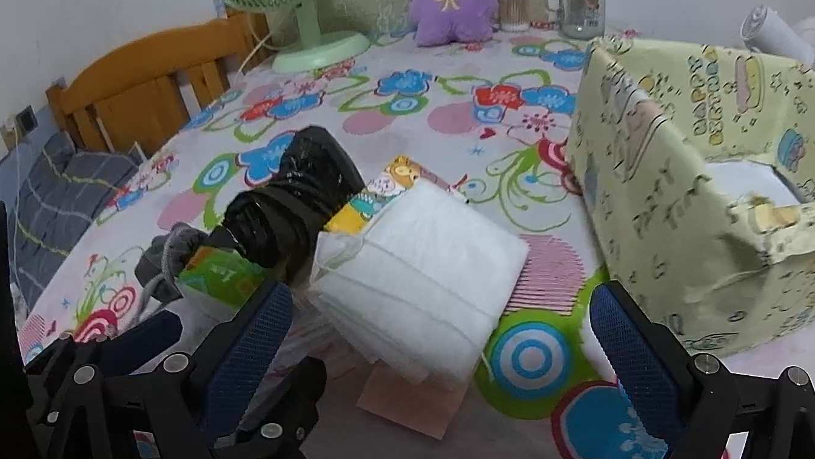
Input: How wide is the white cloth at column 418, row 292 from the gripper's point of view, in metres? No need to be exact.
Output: 0.08
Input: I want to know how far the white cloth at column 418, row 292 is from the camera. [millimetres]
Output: 139
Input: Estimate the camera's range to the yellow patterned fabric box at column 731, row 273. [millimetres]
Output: 79
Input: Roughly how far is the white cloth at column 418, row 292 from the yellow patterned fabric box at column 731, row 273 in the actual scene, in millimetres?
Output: 110
